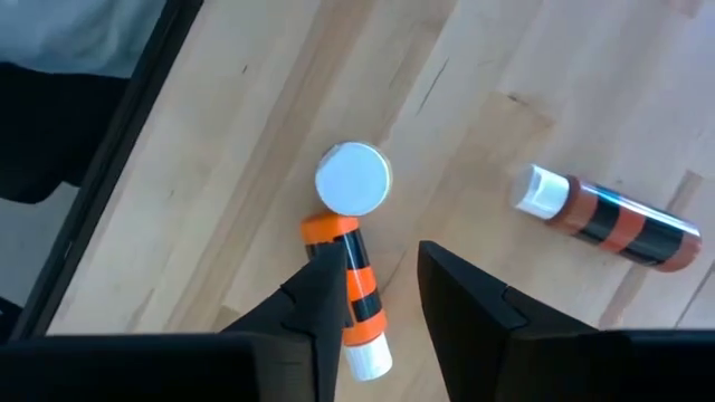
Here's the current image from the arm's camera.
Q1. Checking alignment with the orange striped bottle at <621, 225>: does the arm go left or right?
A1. Right

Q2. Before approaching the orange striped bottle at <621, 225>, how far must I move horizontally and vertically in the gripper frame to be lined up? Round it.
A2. Right 0.14 m and down 0.03 m

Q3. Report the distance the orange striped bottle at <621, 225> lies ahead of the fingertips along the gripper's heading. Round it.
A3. 0.08 m

